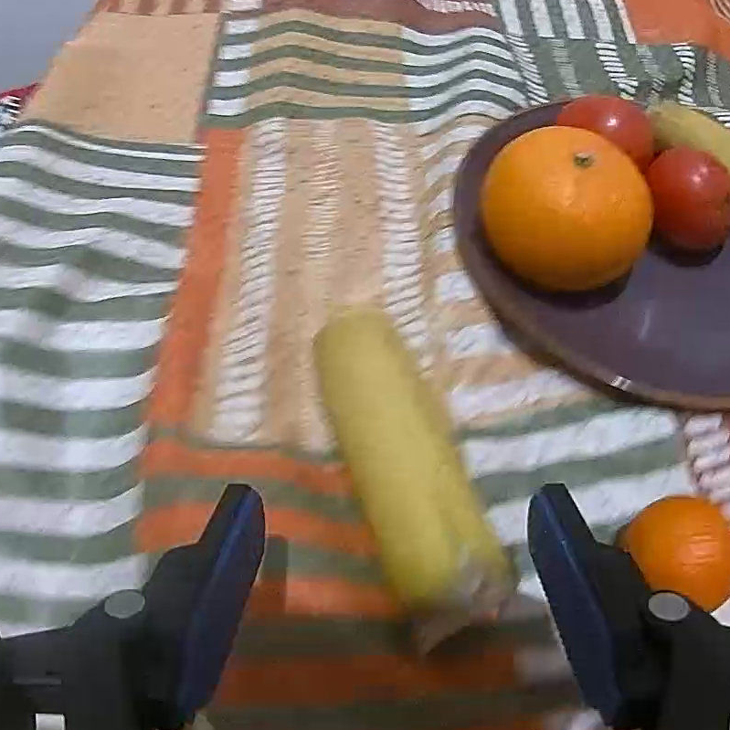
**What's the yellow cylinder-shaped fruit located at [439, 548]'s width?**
31 mm

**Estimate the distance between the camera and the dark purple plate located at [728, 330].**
203 mm

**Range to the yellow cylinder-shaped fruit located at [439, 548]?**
136 mm

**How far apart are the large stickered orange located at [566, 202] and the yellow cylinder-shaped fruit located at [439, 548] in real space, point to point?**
123 mm

